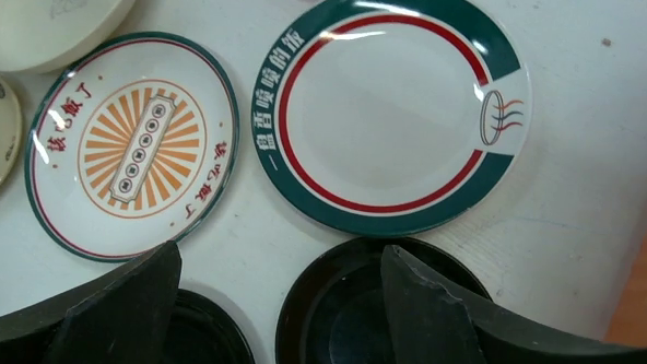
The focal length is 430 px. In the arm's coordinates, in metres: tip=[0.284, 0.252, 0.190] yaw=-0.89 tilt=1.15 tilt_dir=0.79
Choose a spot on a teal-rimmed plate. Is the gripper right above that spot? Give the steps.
Teal-rimmed plate: pixel (390, 107)
Spot straight below the gripper: (341, 286)
Offset right in the image ≈ 0.040 m
Offset up in the image ≈ 0.135 m
Image right, in the arm's axes = (cos(yaw), sin(yaw)) = (cos(-0.89), sin(-0.89)) = (0.629, -0.777)
Image up, in the arm's axes = (-sin(yaw), cos(yaw)) = (0.777, 0.629)
Move = offset right × image right + offset up × image up = 0.040 × (0.629, -0.777) + 0.135 × (0.777, 0.629) = (0.130, 0.054) m
New position = tip + move = (0.284, 0.252) + (0.130, 0.054) = (0.414, 0.306) m
Distance to move = √(0.130² + 0.054²) = 0.141 m
Lined up (within 0.02 m)? 0.141 ≥ 0.02, so no
